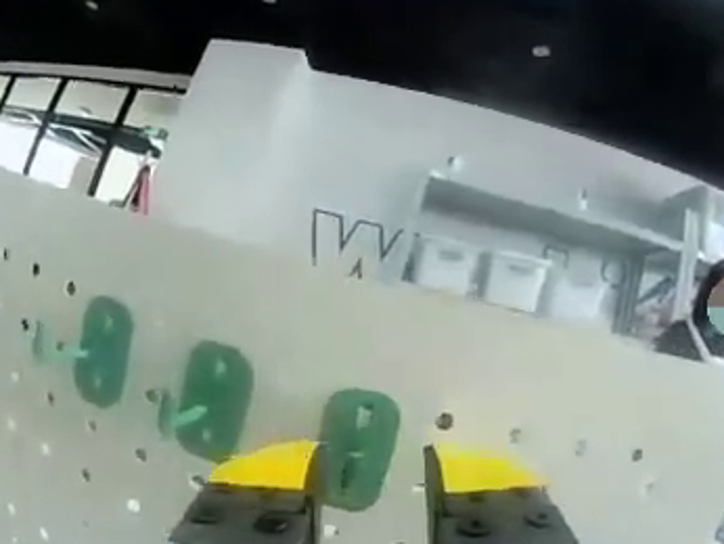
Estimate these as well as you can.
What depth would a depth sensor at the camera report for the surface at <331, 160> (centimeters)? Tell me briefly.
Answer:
Roughly 271 centimetres from the viewpoint.
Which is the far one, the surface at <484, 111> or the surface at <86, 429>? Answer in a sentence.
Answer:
I think the surface at <484, 111>.
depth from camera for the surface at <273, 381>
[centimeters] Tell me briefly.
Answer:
14 centimetres.
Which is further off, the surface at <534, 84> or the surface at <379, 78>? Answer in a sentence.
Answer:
It would be the surface at <379, 78>.
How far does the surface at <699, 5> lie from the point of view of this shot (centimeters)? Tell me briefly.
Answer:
137 centimetres.
